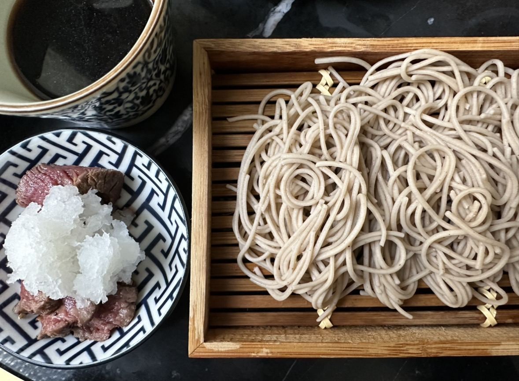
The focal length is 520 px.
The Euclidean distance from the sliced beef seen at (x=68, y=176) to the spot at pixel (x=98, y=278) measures 5.3 centimeters.
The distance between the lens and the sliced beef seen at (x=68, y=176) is 25.6 centimeters.
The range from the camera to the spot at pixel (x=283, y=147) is 26.5 centimeters.
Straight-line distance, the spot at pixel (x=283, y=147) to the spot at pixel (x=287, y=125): 1.3 centimeters.
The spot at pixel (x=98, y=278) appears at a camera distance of 24.3 centimeters.
